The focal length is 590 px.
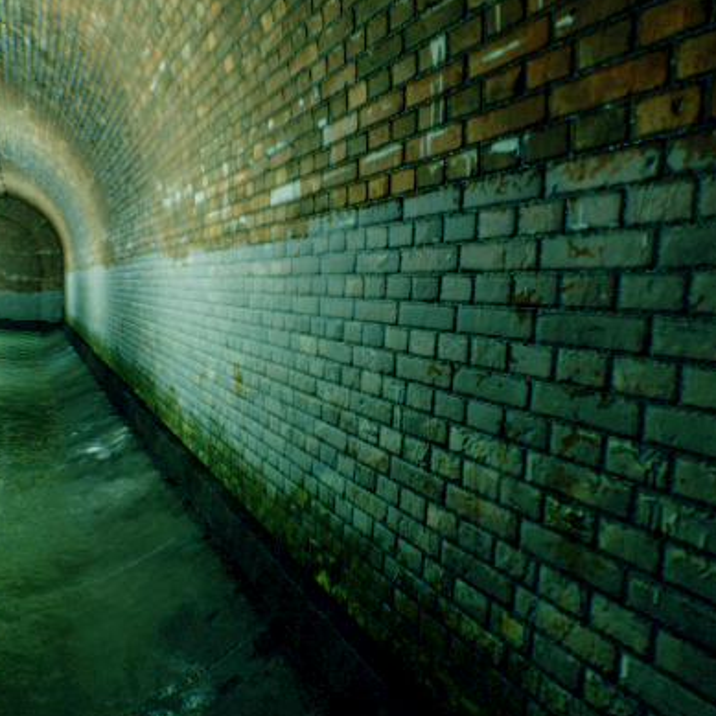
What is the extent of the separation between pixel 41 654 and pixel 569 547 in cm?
268

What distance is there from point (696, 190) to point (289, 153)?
204cm

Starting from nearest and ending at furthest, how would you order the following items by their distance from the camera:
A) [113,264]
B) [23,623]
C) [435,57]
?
[435,57] < [23,623] < [113,264]

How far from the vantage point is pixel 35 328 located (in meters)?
20.4

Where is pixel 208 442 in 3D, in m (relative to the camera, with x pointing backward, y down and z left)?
(-4.21, 0.61, 1.10)

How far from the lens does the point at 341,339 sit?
98.0 inches

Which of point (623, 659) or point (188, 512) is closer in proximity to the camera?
point (623, 659)

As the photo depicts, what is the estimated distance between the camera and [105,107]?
6178 millimetres

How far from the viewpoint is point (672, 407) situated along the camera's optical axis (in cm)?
128

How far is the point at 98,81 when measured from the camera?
19.1 ft

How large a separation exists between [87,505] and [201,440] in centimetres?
119

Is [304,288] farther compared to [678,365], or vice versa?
[304,288]

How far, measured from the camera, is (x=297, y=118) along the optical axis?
276 cm

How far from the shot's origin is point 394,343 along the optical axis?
2.15 m

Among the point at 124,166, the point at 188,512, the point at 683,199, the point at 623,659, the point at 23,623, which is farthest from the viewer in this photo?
the point at 124,166

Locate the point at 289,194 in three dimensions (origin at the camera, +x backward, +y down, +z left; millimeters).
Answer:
(-2898, -820, 353)

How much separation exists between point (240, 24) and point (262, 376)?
192 centimetres

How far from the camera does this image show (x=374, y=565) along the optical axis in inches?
89.6

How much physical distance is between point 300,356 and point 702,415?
1872 mm

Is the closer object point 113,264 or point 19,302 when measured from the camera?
point 113,264

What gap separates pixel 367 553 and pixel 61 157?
10280 mm

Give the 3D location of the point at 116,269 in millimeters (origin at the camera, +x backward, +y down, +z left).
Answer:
(-8298, -1305, 3567)

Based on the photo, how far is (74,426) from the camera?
6981 millimetres
